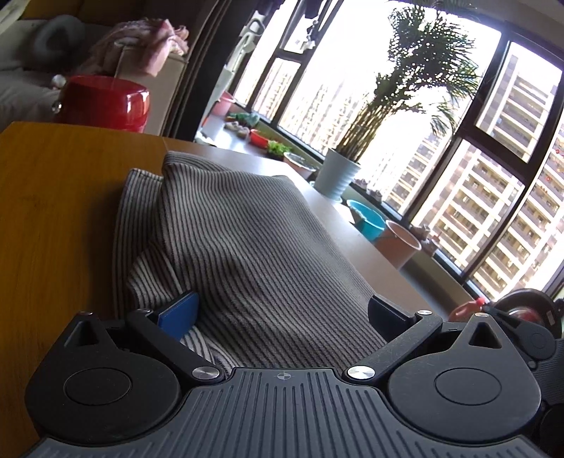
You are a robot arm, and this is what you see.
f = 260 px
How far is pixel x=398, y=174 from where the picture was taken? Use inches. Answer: It's about 80.1 inches away.
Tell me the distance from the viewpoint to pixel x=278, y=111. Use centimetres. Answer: I'd say 302.7 centimetres.
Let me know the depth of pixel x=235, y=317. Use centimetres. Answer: Somewhere near 13.2 centimetres.
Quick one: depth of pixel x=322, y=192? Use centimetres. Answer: I'd say 213.2 centimetres.
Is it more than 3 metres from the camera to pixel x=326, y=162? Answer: No.
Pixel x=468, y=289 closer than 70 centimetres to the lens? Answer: No.
